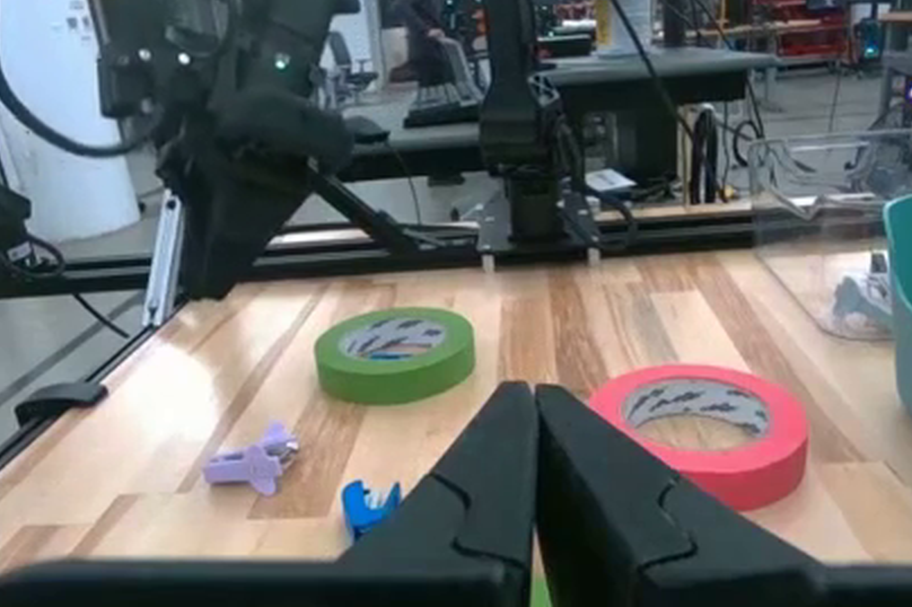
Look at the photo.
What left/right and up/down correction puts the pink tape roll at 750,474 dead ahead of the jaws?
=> 0.130 metres right, 0.158 metres down.
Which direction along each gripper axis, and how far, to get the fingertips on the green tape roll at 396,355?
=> 0.061 metres left, 0.175 metres down, 0.379 metres forward.
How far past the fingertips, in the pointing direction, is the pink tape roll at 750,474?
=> Around 0.209 metres.
